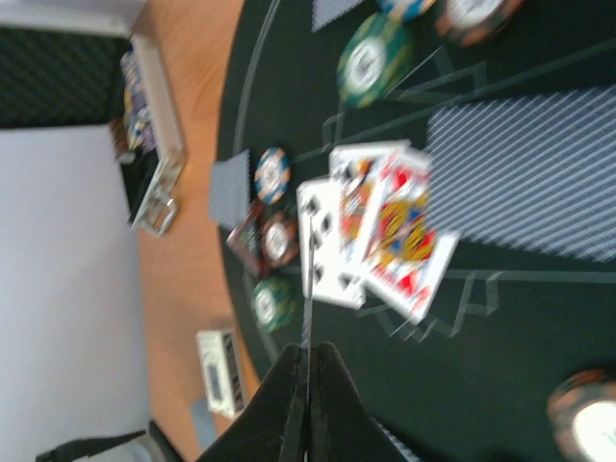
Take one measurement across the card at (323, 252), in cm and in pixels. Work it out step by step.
Real span ≈ 9.1 cm
Edges: (307, 182), (336, 303)
Span in pixels = √((336 − 307)² + (303 − 182)²) = 124 px
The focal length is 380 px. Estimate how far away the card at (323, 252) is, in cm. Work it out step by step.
Distance from the camera = focal length × real span ÷ span in pixels = 380 × 9.1 ÷ 124 = 27.9 cm
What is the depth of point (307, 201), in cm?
28.3
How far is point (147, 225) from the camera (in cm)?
56.7
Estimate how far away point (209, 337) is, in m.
0.41
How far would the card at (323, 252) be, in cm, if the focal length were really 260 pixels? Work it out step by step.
Distance from the camera = focal length × real span ÷ span in pixels = 260 × 9.1 ÷ 124 = 19.1 cm
